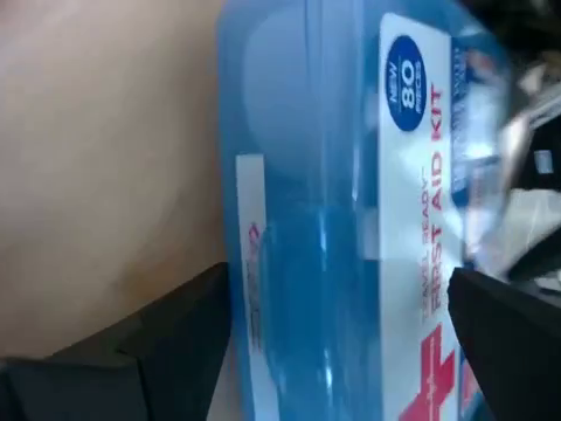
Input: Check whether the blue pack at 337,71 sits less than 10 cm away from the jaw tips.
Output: yes
